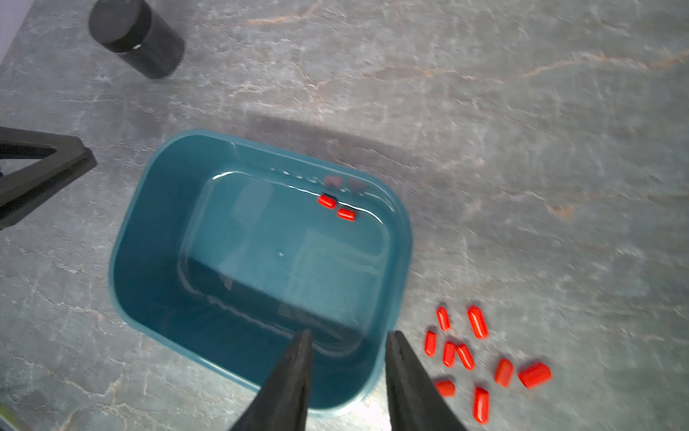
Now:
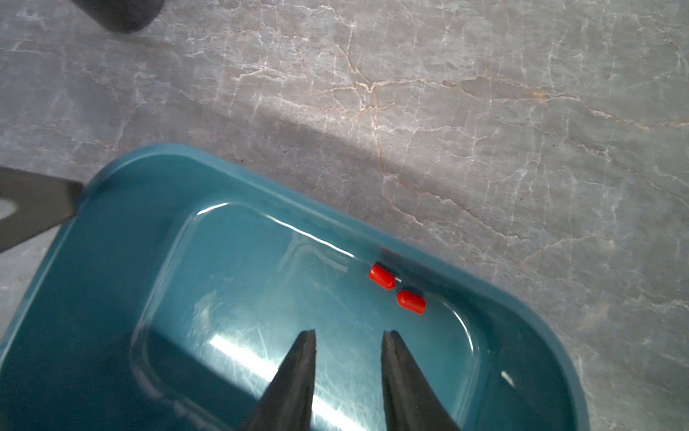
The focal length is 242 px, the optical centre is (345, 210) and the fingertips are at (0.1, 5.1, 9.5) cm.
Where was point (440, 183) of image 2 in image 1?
[365, 140]
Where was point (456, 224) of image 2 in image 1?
[377, 164]
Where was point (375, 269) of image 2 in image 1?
[322, 197]
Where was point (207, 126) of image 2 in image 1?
[215, 128]
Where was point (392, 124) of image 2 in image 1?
[332, 107]
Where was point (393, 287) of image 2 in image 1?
[334, 207]
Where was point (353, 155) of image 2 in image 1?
[308, 131]
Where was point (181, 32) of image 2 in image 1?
[195, 71]
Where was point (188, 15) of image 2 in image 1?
[198, 60]
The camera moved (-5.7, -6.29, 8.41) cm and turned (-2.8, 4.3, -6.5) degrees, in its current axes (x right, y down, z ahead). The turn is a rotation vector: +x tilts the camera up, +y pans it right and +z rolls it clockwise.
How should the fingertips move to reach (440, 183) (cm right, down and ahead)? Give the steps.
In image 1: (365, 140)
Lens distortion: small
Corrected for the turn = (365, 140) rotated by (2.8, -4.3, 6.5) degrees = (356, 129)
Disparity in x = 356 - 440 = -84 px
Pixels from centre = 356 - 345 = 11 px
Depth = (focal length × move right - pixels from centre × move ahead) / disparity = (242 × (-5.7) - 11 × 8.41) / (-84) = (-1379.4 - 92.51) / (-84) = -1471.91 / (-84) = 17.5 cm
Right of the camera ≈ 6.8 cm
Down from the camera ≈ -1.8 cm
From the fingertips = (right, down, depth) - fingertips = (6.8, -1.8, 17.5) - (0.1, 5.1, 9.5) = (6.7, -6.9, 8.0) cm
Between the fingers? no
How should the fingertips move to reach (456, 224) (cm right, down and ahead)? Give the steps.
In image 1: (377, 164)
Lens distortion: small
Corrected for the turn = (377, 164) rotated by (2.8, -4.3, 6.5) degrees = (365, 155)
Disparity in x = 365 - 456 = -91 px
Pixels from centre = 365 - 345 = 20 px
Depth = (focal length × move right - pixels from centre × move ahead) / disparity = (242 × (-5.7) - 20 × 8.41) / (-91) = (-1379.4 - 168.2) / (-91) = -1547.6 / (-91) = 17.0 cm
Right of the camera = (x - centre x) × depth / focal length = (456 - 345) × 17.0 / 242 = 7.8 cm
Down from the camera = (y - centre y) × depth / focal length = (224 - 210) × 17.0 / 242 = 1.0 cm
From the fingertips = (right, down, depth) - fingertips = (7.8, 1.0, 17.0) - (0.1, 5.1, 9.5) = (7.7, -4.1, 7.5) cm
Between the fingers? no
